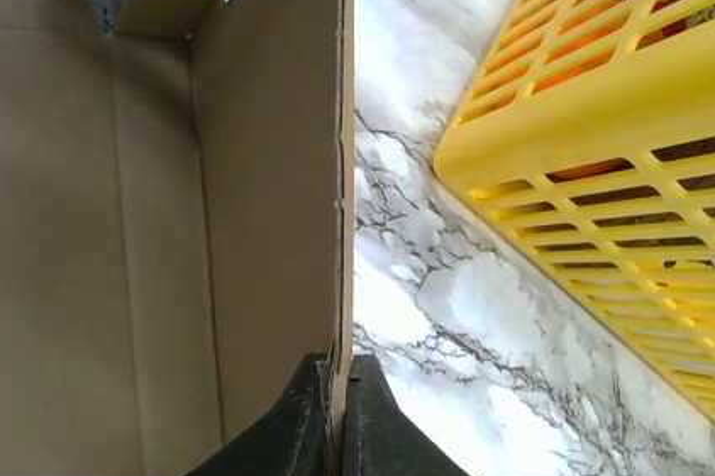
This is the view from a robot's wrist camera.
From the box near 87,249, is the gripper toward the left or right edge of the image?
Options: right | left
right
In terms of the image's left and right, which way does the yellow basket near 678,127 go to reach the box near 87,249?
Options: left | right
left
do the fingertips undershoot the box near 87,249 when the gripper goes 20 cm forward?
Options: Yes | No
No
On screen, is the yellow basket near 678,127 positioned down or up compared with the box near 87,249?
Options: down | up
up
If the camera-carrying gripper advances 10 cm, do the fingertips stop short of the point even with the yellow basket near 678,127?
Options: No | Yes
No
